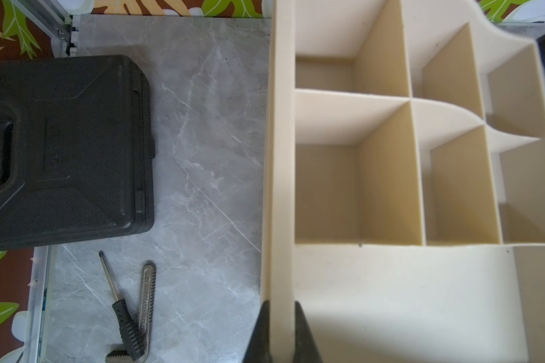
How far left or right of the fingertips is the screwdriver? 7.5 inches left
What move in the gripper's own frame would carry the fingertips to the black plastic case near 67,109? 10.8 inches left / 1.5 inches up / 9.6 inches forward
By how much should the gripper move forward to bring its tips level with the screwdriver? 4.8 inches
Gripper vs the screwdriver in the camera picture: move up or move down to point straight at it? down
